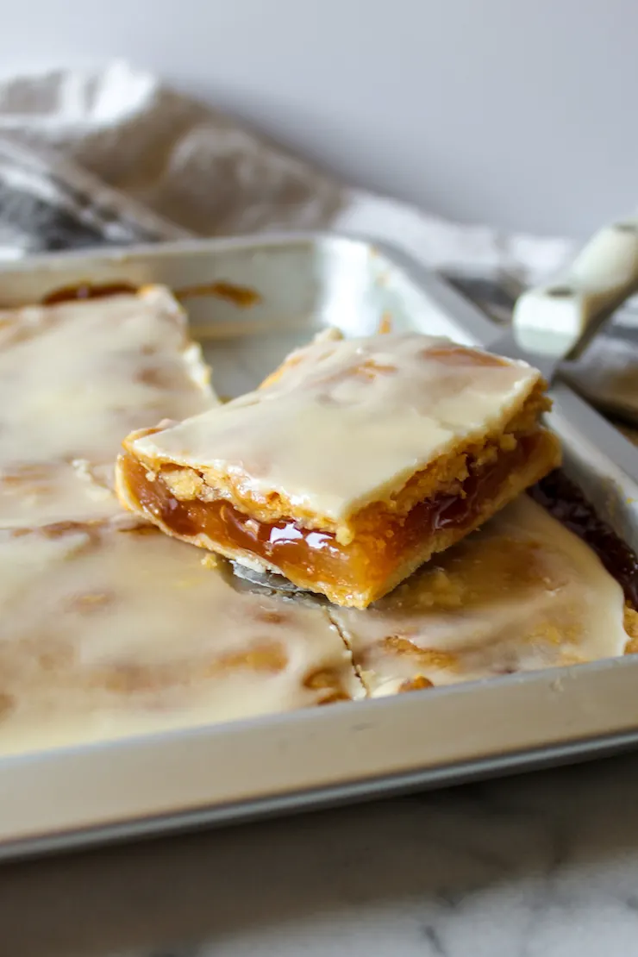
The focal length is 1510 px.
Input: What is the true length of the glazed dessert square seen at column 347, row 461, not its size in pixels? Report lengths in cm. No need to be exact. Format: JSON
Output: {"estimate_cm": 9}
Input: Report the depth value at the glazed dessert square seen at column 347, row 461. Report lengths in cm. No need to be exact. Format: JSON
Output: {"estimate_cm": 32}
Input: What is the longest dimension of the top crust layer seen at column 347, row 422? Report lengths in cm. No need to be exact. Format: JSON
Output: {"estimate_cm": 9}
